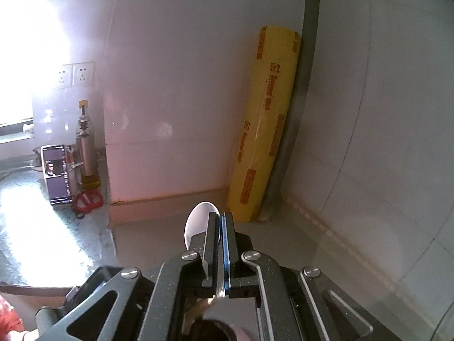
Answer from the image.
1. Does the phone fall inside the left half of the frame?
yes
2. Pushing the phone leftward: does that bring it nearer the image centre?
no
